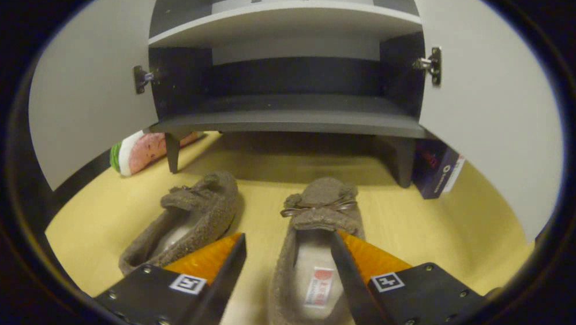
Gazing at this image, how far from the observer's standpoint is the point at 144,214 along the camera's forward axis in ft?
0.822

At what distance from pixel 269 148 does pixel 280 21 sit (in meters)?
0.325

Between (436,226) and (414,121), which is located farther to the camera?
(414,121)

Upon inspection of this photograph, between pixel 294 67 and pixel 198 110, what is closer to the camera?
pixel 198 110

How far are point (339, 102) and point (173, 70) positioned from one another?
37.3 cm

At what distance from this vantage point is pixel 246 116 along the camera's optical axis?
27.5cm

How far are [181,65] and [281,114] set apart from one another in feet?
0.995

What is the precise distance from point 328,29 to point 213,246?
1.460ft

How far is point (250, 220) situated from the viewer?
25.2cm

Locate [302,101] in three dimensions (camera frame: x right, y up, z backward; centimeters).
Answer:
(2.9, 14.2, -35.9)

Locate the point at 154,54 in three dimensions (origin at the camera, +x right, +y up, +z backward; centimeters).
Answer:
(-25.6, 23.1, -22.2)

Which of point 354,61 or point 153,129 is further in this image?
point 354,61

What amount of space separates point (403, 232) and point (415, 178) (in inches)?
5.28

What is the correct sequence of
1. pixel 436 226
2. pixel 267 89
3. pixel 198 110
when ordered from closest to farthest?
pixel 436 226
pixel 198 110
pixel 267 89

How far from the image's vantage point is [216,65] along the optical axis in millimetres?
463

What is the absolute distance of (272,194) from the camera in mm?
300

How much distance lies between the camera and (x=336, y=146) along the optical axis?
0.440 m

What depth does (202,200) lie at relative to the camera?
0.191 metres

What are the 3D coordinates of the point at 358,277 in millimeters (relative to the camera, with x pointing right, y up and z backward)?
(37, -69, -75)

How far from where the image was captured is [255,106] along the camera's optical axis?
338mm

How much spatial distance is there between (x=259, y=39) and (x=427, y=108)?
0.444 meters

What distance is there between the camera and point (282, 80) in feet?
1.527

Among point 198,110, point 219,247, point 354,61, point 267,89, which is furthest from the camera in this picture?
point 267,89
